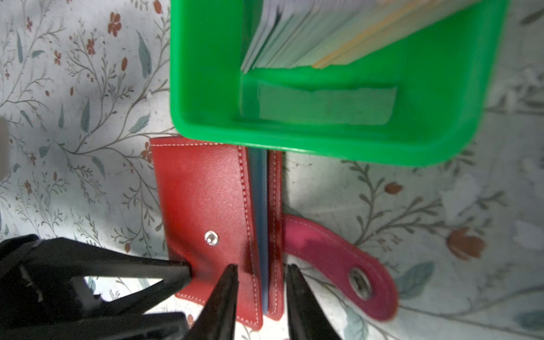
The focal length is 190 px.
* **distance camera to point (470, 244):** 7.7 cm
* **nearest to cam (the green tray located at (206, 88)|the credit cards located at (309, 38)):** the credit cards
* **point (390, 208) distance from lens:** 8.7 cm
